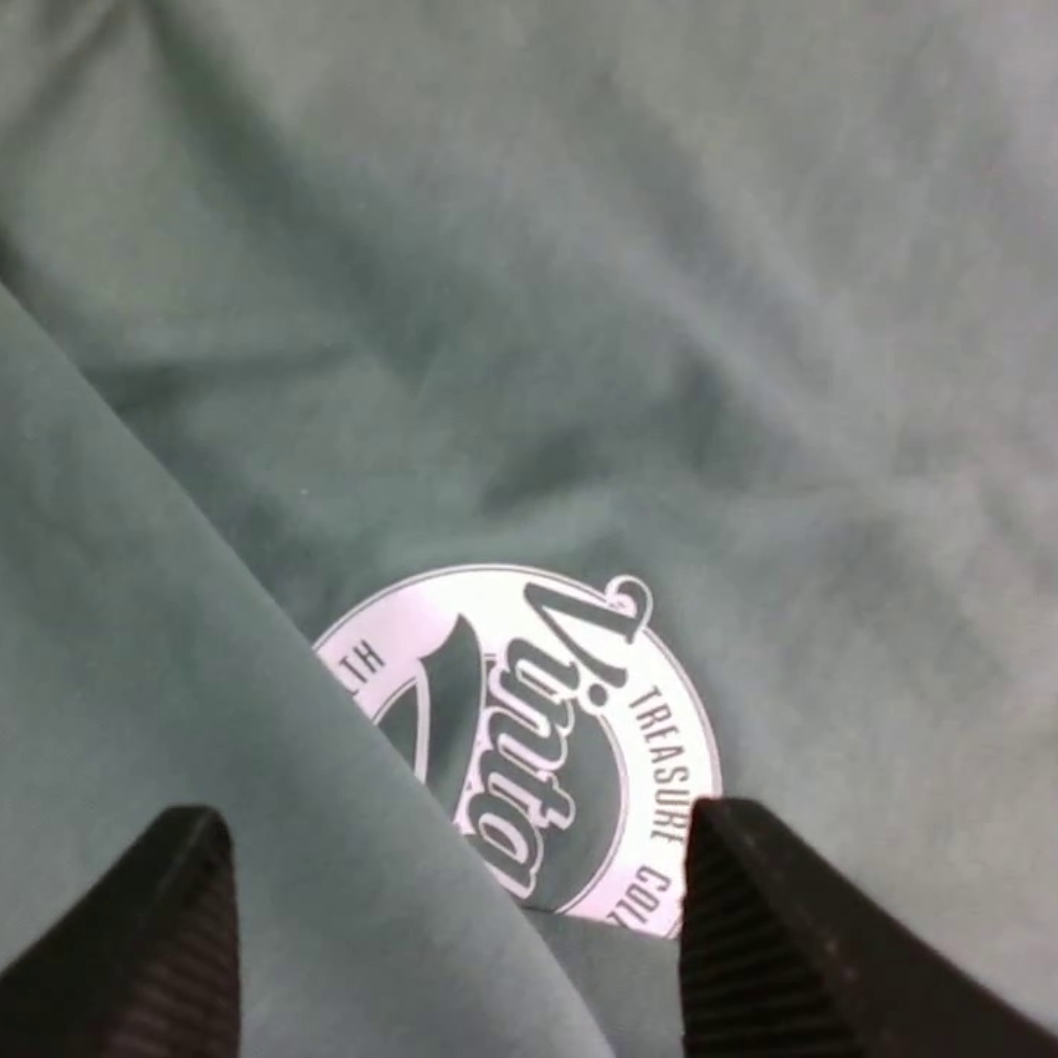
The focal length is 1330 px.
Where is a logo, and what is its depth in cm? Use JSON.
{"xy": [506, 666], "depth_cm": 24.4}
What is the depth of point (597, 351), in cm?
25.0
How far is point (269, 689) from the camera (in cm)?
23.9
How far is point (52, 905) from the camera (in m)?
0.234
